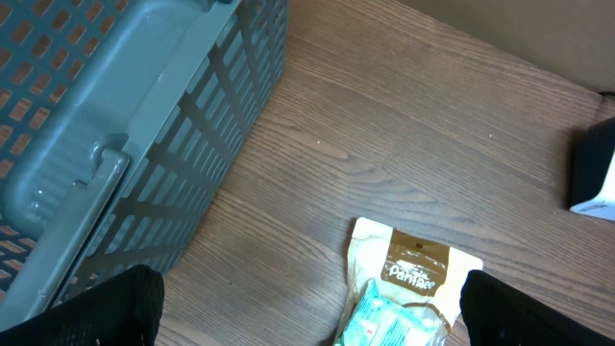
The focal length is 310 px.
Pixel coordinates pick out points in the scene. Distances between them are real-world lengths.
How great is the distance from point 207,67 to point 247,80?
8.7 cm

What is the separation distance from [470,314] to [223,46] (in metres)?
0.207

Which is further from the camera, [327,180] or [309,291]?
[327,180]

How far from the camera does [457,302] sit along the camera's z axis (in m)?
0.354

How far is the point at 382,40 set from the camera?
46.0 cm

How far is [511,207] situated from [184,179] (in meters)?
0.404

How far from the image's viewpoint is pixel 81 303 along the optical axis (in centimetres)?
6.8

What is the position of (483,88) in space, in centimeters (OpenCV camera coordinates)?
(25.2, -12.2, 44.5)

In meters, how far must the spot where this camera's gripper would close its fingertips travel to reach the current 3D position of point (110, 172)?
0.133

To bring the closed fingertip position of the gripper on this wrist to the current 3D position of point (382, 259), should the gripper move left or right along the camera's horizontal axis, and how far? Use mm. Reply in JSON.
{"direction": "right", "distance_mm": 87}

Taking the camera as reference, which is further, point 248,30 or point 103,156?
point 248,30

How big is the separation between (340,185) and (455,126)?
0.596ft

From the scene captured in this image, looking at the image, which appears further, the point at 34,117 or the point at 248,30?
the point at 34,117

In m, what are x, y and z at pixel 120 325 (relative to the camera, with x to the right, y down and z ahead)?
(-0.049, 0.039, 0.080)

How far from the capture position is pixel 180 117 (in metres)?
0.208

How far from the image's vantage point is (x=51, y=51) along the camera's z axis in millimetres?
363

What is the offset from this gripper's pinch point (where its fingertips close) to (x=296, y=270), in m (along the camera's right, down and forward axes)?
(-0.014, 0.088, 0.297)

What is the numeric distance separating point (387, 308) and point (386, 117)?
246 millimetres

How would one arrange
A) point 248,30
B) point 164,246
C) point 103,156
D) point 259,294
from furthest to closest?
point 259,294, point 164,246, point 248,30, point 103,156

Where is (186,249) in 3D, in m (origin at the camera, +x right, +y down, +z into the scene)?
(-0.155, 0.096, 0.396)

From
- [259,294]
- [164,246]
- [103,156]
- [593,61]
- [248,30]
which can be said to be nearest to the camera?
[103,156]

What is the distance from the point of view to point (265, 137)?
1.401 ft

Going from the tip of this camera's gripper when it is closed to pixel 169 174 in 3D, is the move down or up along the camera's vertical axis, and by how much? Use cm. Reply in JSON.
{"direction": "up", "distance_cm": 3.3}

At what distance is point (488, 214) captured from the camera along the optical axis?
1.340ft

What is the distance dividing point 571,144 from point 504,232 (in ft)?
0.529

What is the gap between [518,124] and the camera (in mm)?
435

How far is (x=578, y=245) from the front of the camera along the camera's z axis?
401 mm
